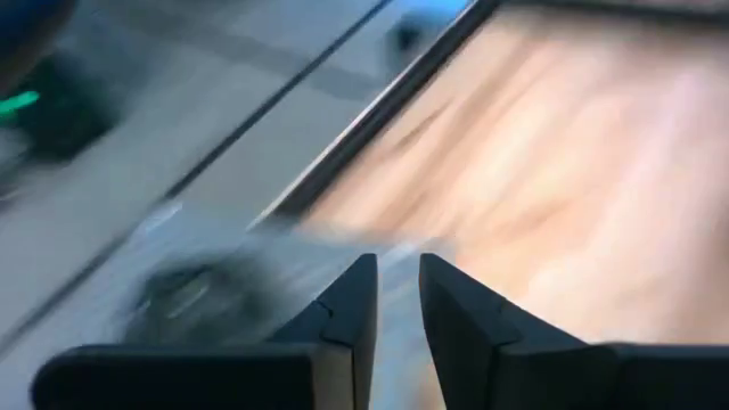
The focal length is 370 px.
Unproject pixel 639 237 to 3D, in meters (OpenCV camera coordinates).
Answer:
(0.226, 0.024, 0.303)

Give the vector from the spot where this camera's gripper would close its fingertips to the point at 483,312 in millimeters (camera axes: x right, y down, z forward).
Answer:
(12, 0, -40)

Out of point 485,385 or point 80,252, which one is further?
point 80,252

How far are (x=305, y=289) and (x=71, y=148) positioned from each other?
282.7 cm

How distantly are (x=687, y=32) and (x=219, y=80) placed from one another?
98.22 inches

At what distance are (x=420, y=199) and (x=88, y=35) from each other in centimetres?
310.3

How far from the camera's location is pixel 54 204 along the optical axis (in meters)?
2.135

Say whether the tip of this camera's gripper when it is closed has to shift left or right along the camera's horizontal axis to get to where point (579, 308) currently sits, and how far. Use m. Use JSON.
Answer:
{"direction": "right", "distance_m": 0.155}

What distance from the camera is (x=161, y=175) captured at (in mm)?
2019

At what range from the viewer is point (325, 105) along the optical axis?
1986 mm

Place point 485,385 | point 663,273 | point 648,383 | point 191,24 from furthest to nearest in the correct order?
point 191,24, point 663,273, point 485,385, point 648,383

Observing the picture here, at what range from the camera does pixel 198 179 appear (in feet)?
6.282

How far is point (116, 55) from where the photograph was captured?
265.4cm

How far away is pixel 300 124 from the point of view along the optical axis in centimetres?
195.0

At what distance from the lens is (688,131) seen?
1.137ft

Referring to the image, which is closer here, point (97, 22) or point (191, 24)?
point (97, 22)

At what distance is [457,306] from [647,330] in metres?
0.274

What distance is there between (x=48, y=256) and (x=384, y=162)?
7.343 ft

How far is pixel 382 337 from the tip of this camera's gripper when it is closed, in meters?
0.078

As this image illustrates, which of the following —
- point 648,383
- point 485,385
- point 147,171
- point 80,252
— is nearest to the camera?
point 648,383

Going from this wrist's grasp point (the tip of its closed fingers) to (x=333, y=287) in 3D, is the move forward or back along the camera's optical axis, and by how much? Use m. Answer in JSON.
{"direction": "back", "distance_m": 0.029}

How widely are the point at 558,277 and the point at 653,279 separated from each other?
67 millimetres

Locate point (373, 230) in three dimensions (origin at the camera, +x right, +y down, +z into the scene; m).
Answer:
(0.006, 0.022, 0.375)

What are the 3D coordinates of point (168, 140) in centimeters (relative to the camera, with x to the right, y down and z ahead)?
(-118.8, -40.8, 218.6)

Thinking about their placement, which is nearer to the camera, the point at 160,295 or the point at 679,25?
the point at 160,295

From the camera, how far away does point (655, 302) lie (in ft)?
0.896

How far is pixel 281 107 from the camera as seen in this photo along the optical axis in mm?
2075
